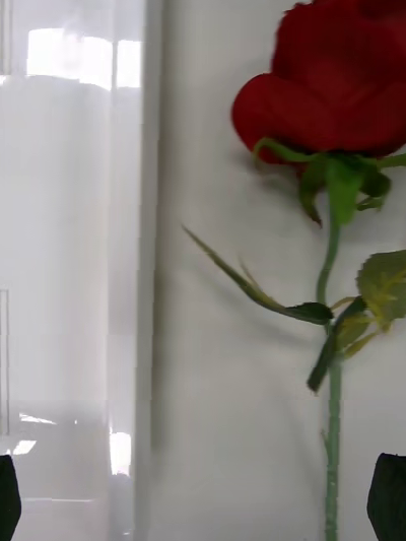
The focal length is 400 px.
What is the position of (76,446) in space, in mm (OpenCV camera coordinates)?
(-65, 90, 202)

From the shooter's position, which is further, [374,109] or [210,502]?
[210,502]

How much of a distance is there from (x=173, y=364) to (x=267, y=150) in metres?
0.117

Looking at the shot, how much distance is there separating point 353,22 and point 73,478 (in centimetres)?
23.7

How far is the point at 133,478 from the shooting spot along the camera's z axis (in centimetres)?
17.1

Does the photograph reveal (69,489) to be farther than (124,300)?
Yes

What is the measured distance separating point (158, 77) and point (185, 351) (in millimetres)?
141

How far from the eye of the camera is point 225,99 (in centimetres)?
20.2

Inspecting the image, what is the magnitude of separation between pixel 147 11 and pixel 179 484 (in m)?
0.230

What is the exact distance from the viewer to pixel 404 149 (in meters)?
0.204

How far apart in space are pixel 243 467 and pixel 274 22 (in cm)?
23.3

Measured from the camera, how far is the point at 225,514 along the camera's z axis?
21.6 centimetres

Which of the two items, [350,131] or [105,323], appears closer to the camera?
[350,131]

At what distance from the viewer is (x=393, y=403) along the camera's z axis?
0.215 metres

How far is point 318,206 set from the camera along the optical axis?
0.680ft

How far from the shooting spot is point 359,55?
143 mm

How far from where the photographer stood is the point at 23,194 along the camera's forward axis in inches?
7.67

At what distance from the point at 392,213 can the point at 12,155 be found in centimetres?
19.5

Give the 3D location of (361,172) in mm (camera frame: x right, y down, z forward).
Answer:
(66, -41, 165)

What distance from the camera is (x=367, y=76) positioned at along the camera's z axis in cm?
14.6

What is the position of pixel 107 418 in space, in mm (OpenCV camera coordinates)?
(-49, 76, 201)
